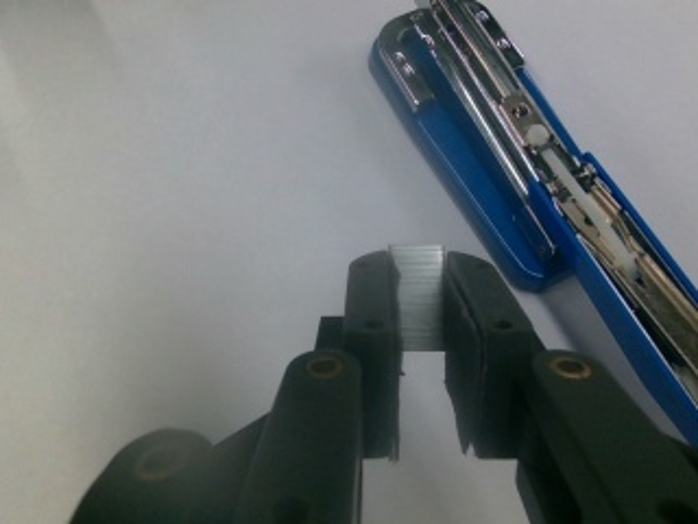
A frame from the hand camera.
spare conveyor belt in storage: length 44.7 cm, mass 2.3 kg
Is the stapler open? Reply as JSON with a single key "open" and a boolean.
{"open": true}
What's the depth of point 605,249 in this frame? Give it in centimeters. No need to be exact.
Seen from the camera, point 605,249 lies at a depth of 15 cm.
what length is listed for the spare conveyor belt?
44.7 cm
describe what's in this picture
A dark gripper holds a strip of staples between its fingers over a white surface, with an open blue stapler lying nearby.
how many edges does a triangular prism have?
A triangular prism has 9 edges.
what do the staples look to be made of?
They look like silvery metal.
